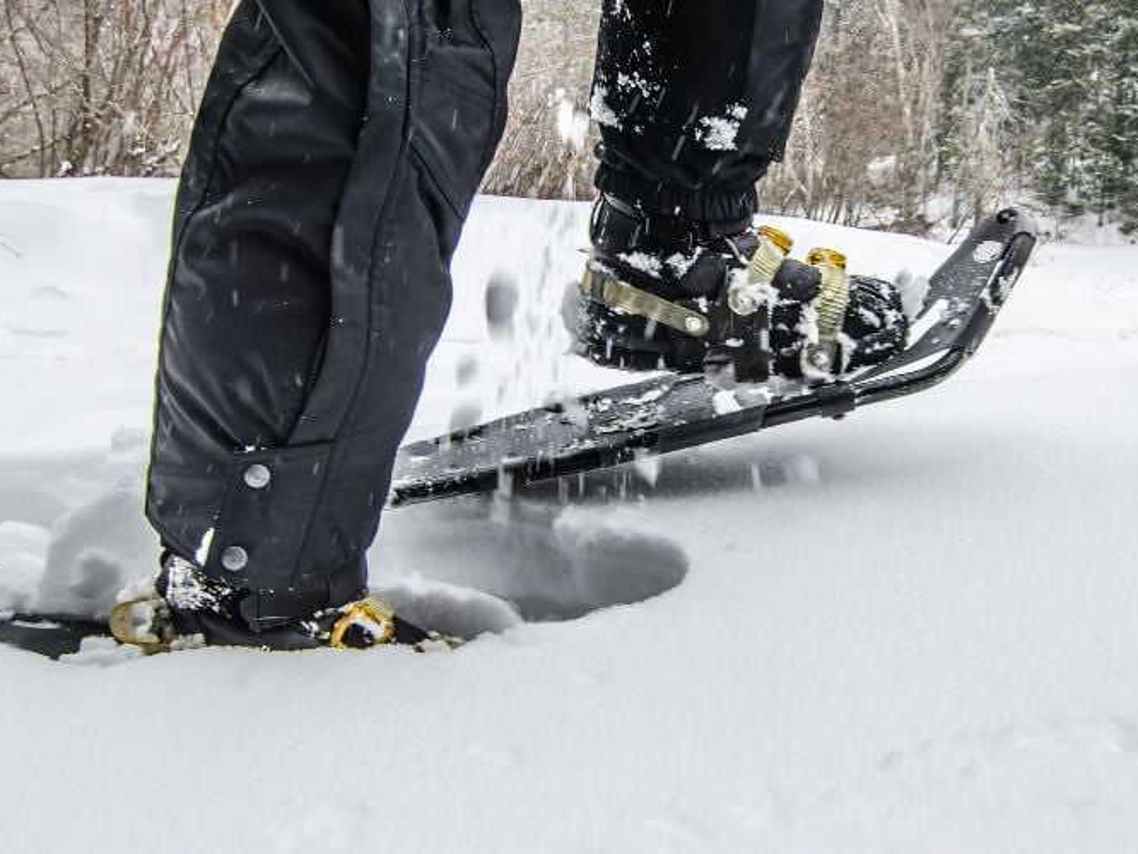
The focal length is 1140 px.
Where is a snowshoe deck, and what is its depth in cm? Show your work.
Location: (715, 405)
Edge pixels: (392, 503), (1012, 287)
Size in pixels = sqrt((1012 - 392)**2 + (503 - 287)**2) = 657 px
True size ~ 58.7 cm
Depth = focal length * true size / size in pixels = 1140 * 58.7 / 657 = 101.9 cm
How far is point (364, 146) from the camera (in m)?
0.64
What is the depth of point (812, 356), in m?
1.05
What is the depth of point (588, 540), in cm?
91.8
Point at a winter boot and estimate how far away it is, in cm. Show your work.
Location: (727, 301)
Edge pixels: (583, 277), (904, 328)
Size in pixels = sqrt((904 - 583)**2 + (328 - 277)**2) = 325 px
True size ~ 30.2 cm
Depth = focal length * true size / size in pixels = 1140 * 30.2 / 325 = 105.9 cm
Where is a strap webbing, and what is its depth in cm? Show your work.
Location: (641, 303)
Edge pixels: (581, 279), (709, 330)
Size in pixels = sqrt((709 - 581)**2 + (330 - 279)**2) = 138 px
True size ~ 12.8 cm
Depth = focal length * true size / size in pixels = 1140 * 12.8 / 138 = 105.7 cm
